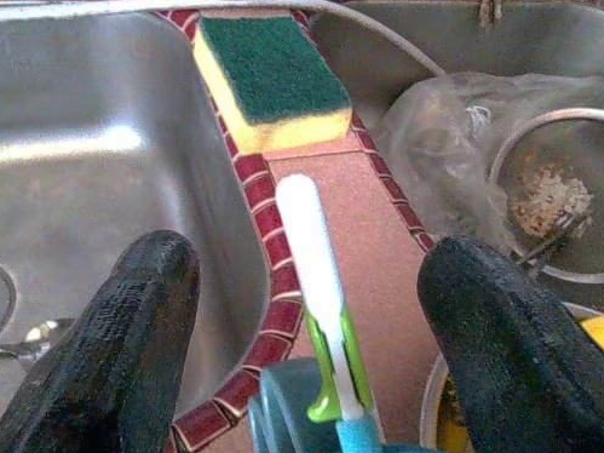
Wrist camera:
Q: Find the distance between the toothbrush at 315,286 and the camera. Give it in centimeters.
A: 8.8 centimeters
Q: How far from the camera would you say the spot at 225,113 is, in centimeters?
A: 28.4 centimeters
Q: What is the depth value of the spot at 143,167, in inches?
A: 16.8 inches
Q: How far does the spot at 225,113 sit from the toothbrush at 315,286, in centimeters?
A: 21.6 centimeters
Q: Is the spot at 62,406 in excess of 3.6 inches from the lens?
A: No
